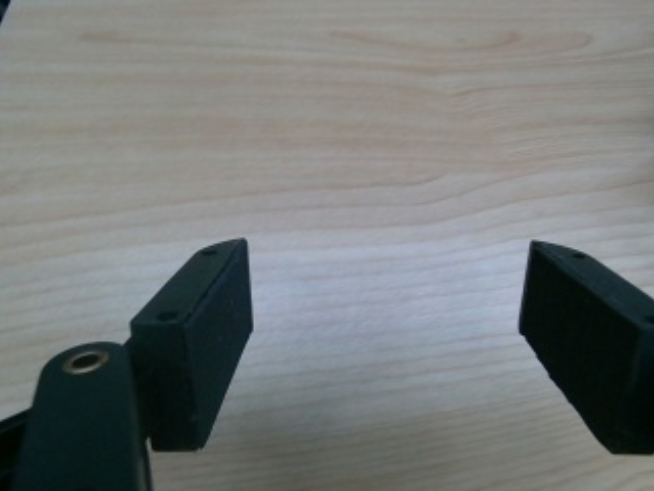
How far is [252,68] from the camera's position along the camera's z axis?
0.678 ft

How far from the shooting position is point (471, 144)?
192 millimetres

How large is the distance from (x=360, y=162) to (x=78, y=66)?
0.134 metres

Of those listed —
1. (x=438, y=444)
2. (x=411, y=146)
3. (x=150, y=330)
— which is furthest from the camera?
(x=411, y=146)

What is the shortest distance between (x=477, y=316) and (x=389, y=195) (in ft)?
0.188

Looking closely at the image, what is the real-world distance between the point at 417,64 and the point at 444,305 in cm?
12.5

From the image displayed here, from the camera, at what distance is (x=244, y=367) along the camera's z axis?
0.141 meters

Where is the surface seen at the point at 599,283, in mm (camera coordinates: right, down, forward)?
(49, 7, 78)

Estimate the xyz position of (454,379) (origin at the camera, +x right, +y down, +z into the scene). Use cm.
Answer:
(4.1, 4.3, 14.1)

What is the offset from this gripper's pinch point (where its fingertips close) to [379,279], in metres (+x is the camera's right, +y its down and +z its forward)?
(0.004, 0.004, 0.045)

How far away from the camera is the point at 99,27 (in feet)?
0.706

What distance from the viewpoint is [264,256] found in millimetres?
160

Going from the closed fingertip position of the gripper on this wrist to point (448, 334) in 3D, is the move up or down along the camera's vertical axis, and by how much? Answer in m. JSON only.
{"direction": "down", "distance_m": 0.023}

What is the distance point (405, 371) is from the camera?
0.143 m

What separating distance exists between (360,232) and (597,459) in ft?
0.341

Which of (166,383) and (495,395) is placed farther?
(495,395)

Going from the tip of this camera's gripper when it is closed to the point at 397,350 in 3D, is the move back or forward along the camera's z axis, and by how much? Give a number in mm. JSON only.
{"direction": "forward", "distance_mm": 33}

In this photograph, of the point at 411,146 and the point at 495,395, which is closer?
the point at 495,395

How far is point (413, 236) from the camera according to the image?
0.551 ft

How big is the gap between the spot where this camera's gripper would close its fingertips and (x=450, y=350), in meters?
0.051

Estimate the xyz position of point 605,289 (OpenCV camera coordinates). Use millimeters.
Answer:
(49, 8, 75)

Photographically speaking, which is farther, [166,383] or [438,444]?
[438,444]

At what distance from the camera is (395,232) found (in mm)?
168

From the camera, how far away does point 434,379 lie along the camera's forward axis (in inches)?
5.57

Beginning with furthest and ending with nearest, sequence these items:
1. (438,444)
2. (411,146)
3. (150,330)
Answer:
(411,146), (438,444), (150,330)

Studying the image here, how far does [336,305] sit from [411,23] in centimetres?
16.4

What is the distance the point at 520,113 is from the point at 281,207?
0.401ft
